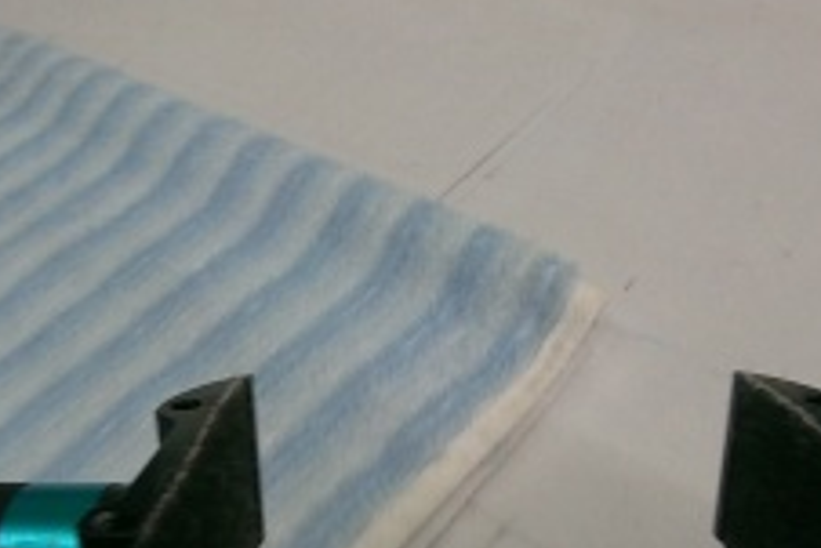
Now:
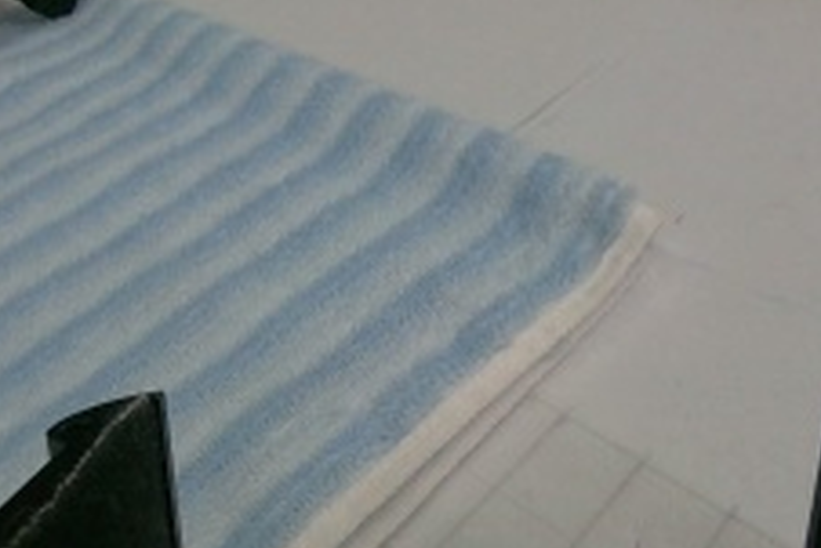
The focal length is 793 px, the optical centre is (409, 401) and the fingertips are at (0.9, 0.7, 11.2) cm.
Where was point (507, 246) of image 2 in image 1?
[441, 333]
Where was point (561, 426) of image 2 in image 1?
[502, 539]
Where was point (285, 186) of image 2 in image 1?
[207, 272]
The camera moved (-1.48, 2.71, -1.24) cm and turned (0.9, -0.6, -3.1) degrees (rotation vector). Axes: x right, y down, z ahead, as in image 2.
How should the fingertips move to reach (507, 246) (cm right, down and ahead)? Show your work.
Match in image 1: (441, 333)
Lens distortion: small
Corrected for the turn = (441, 333) rotated by (-0.9, 0.6, 3.1) degrees = (453, 348)
Shift in y = 348 − 246 = 102 px
Pixels from centre = 348 − 401 = -53 px
Depth = (focal length × move down − pixels from centre × move ahead) / shift = (793 × 2.71 − (-53) × (-1.24)) / 102 = (2149.03 − 65.72) / 102 = 2083.31 / 102 = 20.4 cm
Right of the camera = (x − centre x) × depth / focal length = (507 − 409) × 20.4 / 793 = 2.5 cm
Down from the camera = (y − centre y) × depth / focal length = (246 − 401) × 20.4 / 793 = -4.0 cm
Offset = (right, down, depth) − fingertips = (2.5, -4.0, 20.4) − (0.9, 0.7, 11.2) = (1.6, -4.7, 9.2) cm
Is that point where the fingertips would close? no
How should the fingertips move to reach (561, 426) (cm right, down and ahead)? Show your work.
Match in image 1: (502, 539)
Lens distortion: small
Corrected for the turn = (502, 539) rotated by (-0.9, 0.6, 3.1) degrees = (503, 557)
Shift in y = 557 − 426 = 131 px
Pixels from centre = 557 − 401 = 156 px
Depth = (focal length × move down − pixels from centre × move ahead) / shift = (793 × 2.71 − 156 × (-1.24)) / 131 = (2149.03 − (-193.44)) / 131 = 2342.47 / 131 = 17.9 cm
Right of the camera = (x − centre x) × depth / focal length = (561 − 409) × 17.9 / 793 = 3.4 cm
Down from the camera = (y − centre y) × depth / focal length = (426 − 401) × 17.9 / 793 = 0.6 cm
Offset = (right, down, depth) − fingertips = (3.4, 0.6, 17.9) − (0.9, 0.7, 11.2) = (2.5, -0.1, 6.7) cm
Is that point where the fingertips would close? no
